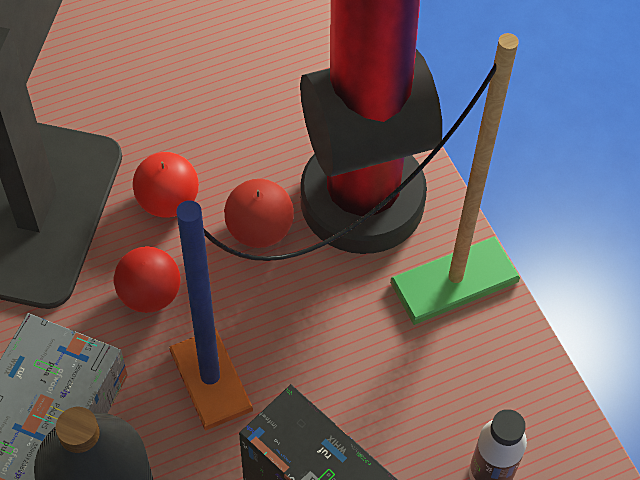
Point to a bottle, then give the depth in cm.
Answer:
(499, 447), 116.8 cm

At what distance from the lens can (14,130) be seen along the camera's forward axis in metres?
1.240

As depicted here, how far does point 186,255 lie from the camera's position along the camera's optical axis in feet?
3.512

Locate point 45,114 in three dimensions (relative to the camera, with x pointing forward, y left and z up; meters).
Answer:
(1.471, 0.312, 0.142)

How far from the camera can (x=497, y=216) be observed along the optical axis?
2391 millimetres

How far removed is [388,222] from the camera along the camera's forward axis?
1.365 m

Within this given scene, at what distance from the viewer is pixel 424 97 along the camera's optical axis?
4.047 feet

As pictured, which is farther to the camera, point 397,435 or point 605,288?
point 605,288

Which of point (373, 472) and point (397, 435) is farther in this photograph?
point (397, 435)

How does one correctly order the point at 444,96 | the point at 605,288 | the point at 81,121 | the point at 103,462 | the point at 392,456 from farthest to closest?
the point at 444,96 → the point at 605,288 → the point at 81,121 → the point at 392,456 → the point at 103,462

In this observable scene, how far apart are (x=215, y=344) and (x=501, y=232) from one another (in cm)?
123.2

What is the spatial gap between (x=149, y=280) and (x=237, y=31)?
0.385 metres

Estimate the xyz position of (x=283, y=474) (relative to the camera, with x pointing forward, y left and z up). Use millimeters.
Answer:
(1029, 29, -186)

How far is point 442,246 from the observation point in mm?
1392

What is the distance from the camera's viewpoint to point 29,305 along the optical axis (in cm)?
134.3

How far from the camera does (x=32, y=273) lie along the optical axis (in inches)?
53.33

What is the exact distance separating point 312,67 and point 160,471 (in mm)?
518

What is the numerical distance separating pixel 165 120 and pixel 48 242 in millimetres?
202
